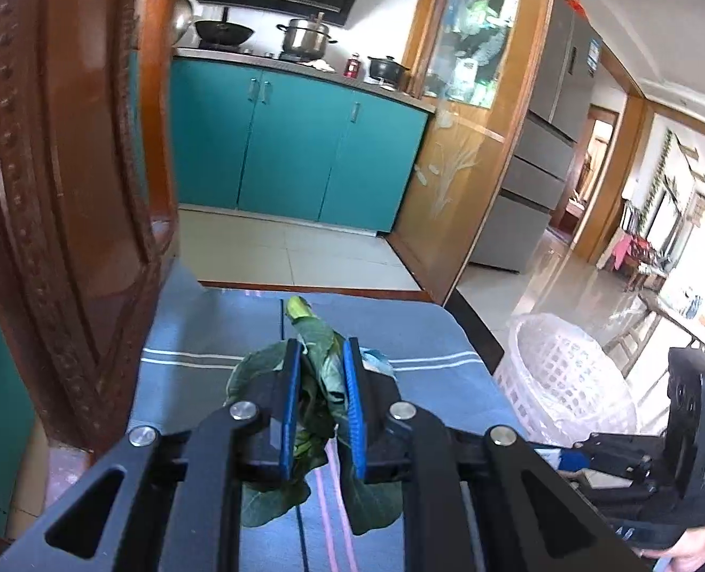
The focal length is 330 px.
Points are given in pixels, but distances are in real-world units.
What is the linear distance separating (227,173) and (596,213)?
419.0 centimetres

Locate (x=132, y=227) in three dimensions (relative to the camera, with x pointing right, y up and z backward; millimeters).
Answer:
(-173, 45, -214)

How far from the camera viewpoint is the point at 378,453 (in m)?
0.068

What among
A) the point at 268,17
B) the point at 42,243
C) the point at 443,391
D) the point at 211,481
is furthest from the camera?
the point at 268,17

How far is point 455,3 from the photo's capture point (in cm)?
123.4

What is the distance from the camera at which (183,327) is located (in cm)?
32.9

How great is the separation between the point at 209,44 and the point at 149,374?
5.236 feet

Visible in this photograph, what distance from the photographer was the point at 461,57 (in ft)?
4.115

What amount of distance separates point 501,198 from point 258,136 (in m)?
1.311

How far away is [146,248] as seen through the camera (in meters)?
0.240

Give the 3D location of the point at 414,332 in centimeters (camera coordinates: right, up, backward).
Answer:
(8.3, -6.3, -43.2)

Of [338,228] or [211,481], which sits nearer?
[211,481]

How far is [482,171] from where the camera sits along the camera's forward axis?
1.165m

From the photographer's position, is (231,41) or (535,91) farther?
(535,91)

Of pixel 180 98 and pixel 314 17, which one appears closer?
pixel 180 98

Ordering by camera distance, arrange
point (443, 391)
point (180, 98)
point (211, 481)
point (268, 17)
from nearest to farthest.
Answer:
1. point (211, 481)
2. point (443, 391)
3. point (180, 98)
4. point (268, 17)

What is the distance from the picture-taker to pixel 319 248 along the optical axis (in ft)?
4.974

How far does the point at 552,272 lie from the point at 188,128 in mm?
2795

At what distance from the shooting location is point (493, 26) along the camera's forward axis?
1016 millimetres

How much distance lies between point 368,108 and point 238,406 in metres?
1.568

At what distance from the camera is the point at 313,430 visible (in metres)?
0.104

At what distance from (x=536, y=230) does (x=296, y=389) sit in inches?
86.11

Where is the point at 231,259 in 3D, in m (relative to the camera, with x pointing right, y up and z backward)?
(-0.476, 0.102, -1.231)
